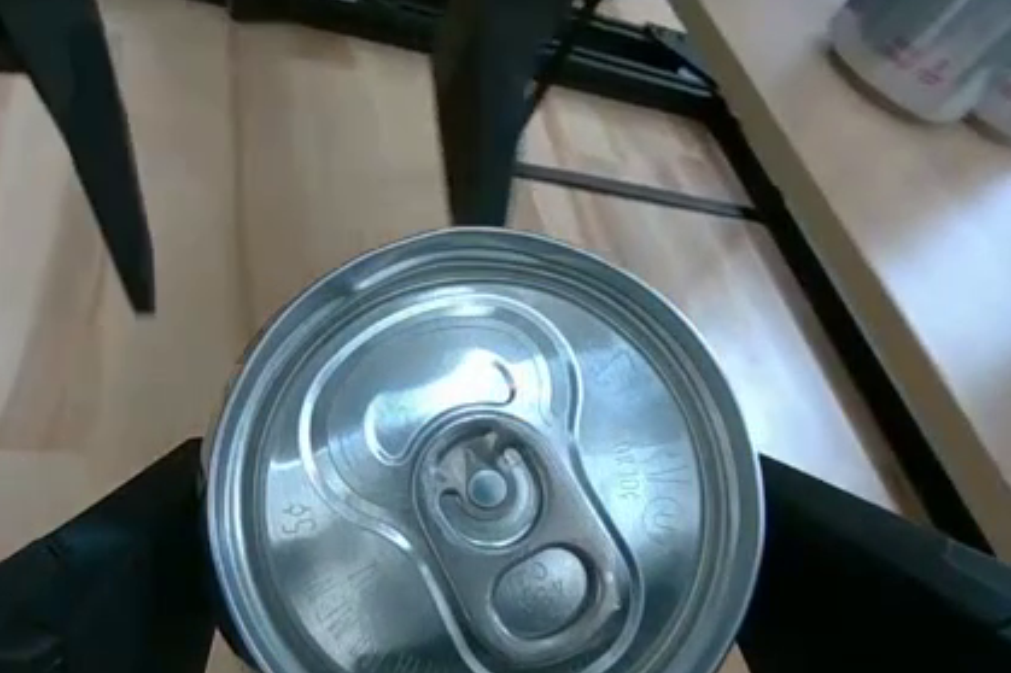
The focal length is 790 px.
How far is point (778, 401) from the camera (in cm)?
41.0
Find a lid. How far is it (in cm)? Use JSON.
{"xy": [483, 476], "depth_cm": 7.5}
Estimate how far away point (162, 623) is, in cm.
7.8
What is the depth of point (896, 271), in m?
0.232
